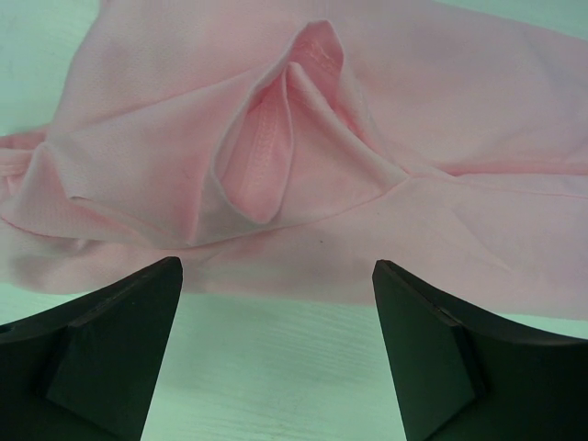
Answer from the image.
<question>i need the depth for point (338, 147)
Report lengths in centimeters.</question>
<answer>19.4</answer>
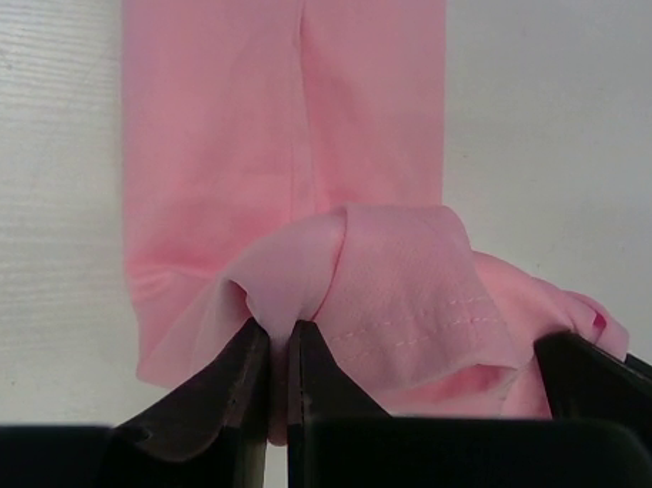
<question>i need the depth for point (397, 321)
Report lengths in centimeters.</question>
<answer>14.9</answer>
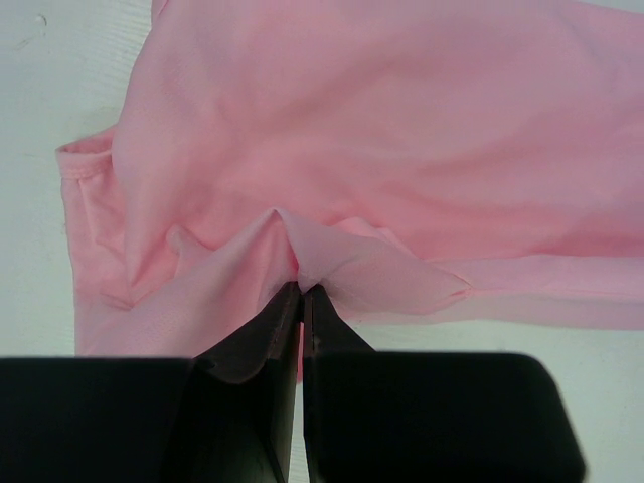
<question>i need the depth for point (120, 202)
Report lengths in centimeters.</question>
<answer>21.2</answer>
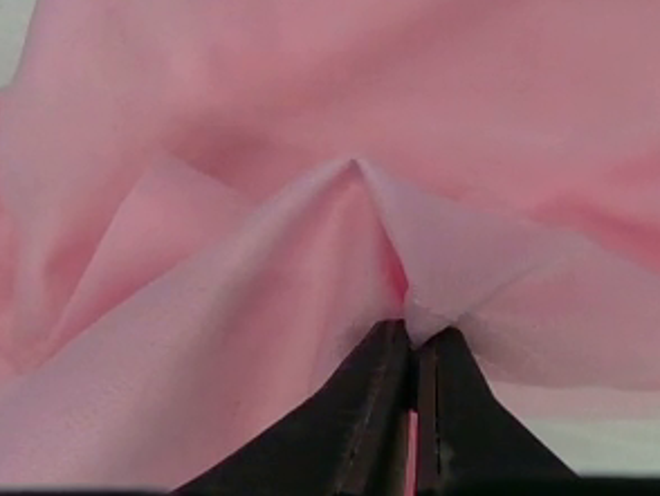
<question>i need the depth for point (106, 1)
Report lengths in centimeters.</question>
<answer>21.6</answer>
